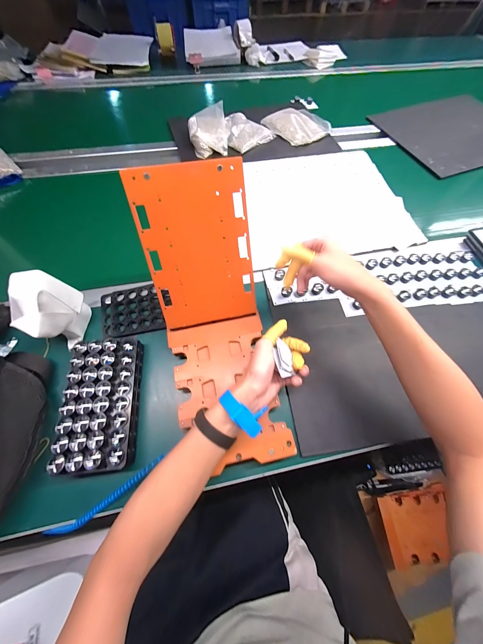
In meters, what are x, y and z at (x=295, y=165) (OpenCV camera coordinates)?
(0.153, -0.448, 0.639)

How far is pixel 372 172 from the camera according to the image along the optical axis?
645mm

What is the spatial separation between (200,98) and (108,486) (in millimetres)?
1425

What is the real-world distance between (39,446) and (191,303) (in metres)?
0.316

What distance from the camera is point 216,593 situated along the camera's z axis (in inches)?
16.22

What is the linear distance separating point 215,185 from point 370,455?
37.92 inches

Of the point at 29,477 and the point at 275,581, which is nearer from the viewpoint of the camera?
the point at 29,477

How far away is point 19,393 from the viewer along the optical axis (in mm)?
358

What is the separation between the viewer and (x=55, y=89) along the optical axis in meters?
0.829

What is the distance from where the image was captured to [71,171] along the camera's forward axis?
25.22 inches

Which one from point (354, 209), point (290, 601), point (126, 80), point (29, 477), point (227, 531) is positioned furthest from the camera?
point (126, 80)

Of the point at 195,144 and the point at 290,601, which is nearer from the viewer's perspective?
the point at 290,601

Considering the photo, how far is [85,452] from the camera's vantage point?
1.004ft

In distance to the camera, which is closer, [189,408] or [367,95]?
[189,408]

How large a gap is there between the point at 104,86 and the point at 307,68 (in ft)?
2.732

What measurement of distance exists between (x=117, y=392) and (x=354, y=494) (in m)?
0.772

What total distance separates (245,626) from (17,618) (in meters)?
0.337

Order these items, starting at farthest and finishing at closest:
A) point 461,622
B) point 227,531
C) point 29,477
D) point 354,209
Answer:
1. point 354,209
2. point 227,531
3. point 29,477
4. point 461,622

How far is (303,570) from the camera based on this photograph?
1.357 ft

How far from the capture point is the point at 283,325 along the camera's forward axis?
0.340m

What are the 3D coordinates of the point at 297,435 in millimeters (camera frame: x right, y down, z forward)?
(91, 186, 366)

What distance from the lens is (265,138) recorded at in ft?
2.273

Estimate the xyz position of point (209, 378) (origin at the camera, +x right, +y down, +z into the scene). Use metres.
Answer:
(-0.053, 0.094, 0.371)
